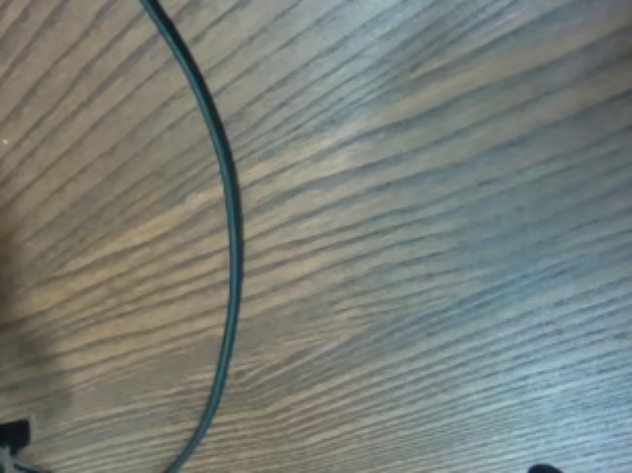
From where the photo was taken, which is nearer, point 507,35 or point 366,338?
point 507,35

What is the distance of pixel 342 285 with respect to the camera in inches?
9.36

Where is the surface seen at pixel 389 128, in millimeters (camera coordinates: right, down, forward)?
(22, -33, 208)

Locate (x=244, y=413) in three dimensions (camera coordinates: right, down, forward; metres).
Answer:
(-0.031, 0.076, 0.281)

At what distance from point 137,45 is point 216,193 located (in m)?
0.06

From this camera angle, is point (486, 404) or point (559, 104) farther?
point (486, 404)

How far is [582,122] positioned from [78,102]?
0.17 metres

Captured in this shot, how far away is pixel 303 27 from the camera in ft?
0.67

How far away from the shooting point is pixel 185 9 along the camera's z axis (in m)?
0.21

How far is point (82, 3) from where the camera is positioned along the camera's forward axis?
22.4 centimetres

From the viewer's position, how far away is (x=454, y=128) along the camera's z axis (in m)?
0.20

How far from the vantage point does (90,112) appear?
0.794 feet

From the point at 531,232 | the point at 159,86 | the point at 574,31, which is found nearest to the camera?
the point at 574,31

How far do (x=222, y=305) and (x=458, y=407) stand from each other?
0.319 ft

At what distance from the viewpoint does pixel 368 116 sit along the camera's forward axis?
20.9 centimetres

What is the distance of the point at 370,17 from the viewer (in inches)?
7.72

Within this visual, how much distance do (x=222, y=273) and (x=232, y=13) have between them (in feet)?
0.32

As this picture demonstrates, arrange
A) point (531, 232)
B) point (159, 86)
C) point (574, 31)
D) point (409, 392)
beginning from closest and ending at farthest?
1. point (574, 31)
2. point (531, 232)
3. point (159, 86)
4. point (409, 392)

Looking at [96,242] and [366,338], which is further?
[96,242]

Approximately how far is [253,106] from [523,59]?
8.5 cm

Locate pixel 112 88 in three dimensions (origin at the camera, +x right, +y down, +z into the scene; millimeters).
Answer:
(-73, -53, 234)

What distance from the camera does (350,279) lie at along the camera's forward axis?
0.24 meters

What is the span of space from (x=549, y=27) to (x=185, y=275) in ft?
0.51
